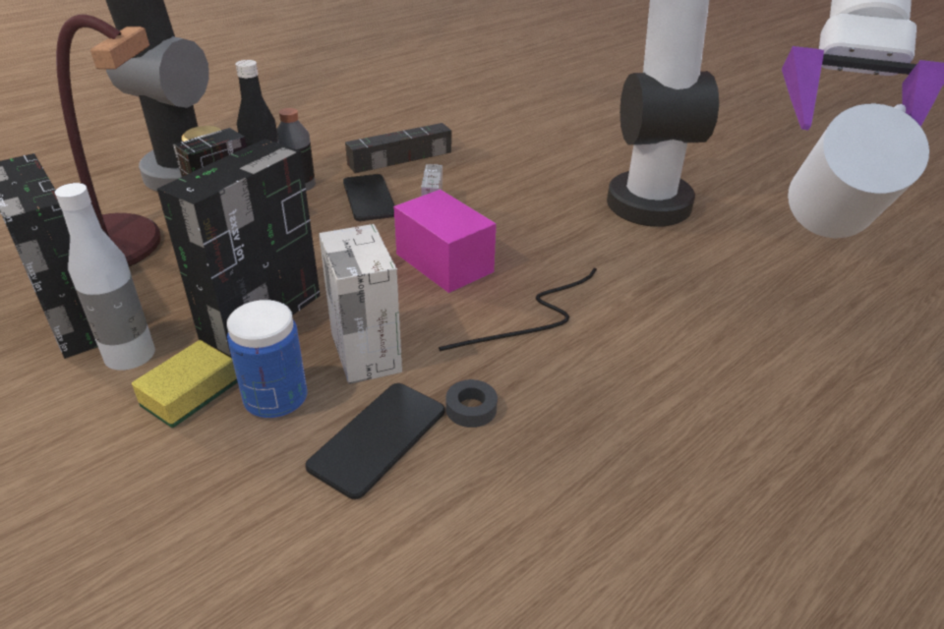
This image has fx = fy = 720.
What is the distance between the phone at (369, 198) and the box at (362, 302), measured point to point? Tell me briefly.
=> Close to 0.456 metres.
What is the distance between pixel (283, 340) and pixel (250, 208), measured point to point? Tell me briefly.
=> Close to 0.175 metres.
What is the distance between pixel (552, 360) and pixel (665, 210), measured point to point? Tell me briefly.
=> Close to 0.392 metres.
